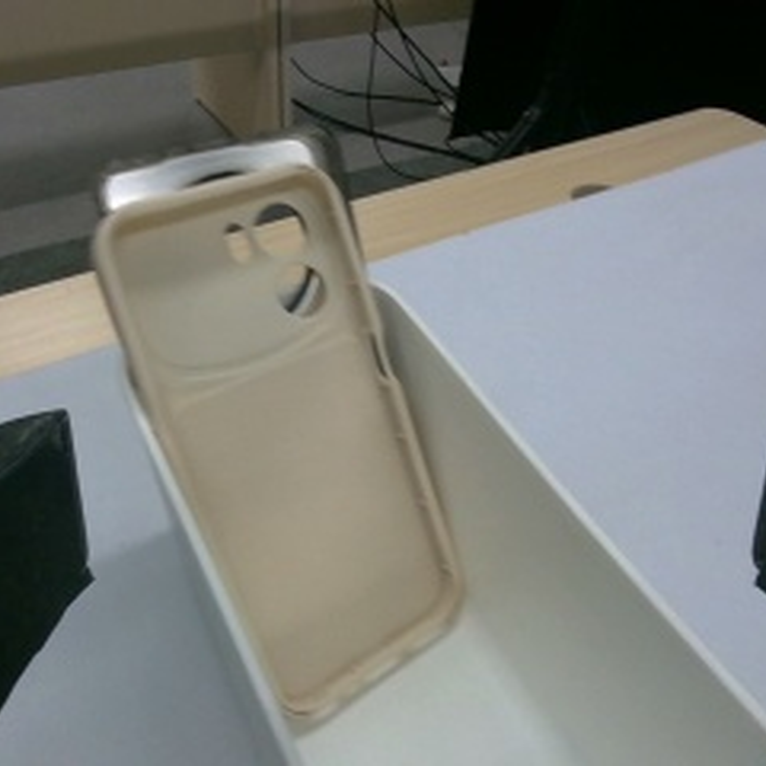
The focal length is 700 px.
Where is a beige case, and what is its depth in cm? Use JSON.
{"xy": [237, 298], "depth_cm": 22.3}
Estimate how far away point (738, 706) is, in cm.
14.9
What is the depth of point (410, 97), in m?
2.181
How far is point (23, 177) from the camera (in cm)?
177.8
